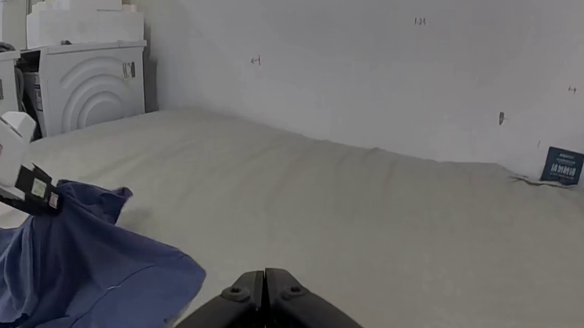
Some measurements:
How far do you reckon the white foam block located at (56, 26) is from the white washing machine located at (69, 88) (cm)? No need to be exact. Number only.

27

